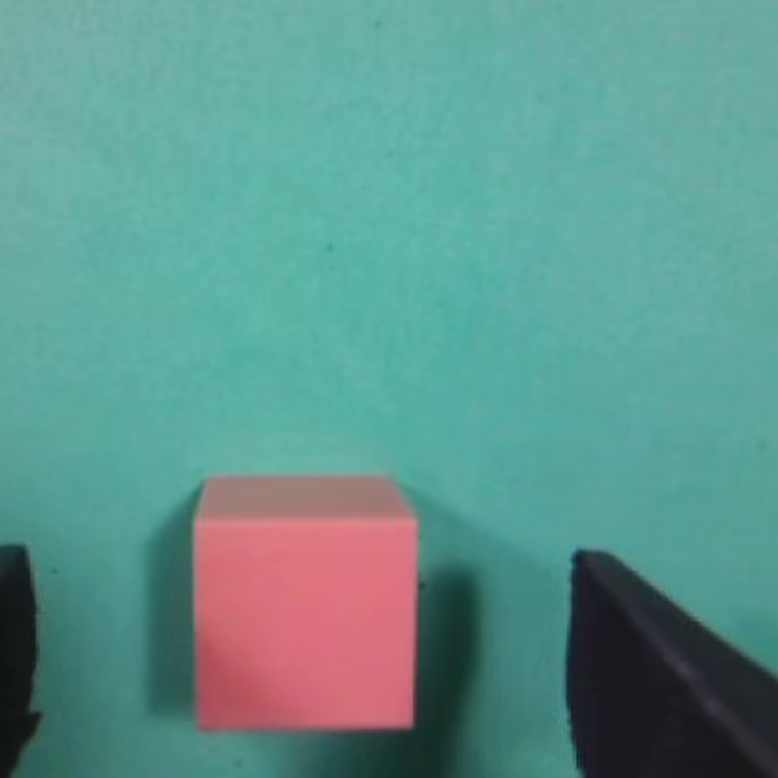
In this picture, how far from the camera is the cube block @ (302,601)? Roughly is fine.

about 14 cm

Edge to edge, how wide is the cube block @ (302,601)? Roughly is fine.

about 3 cm

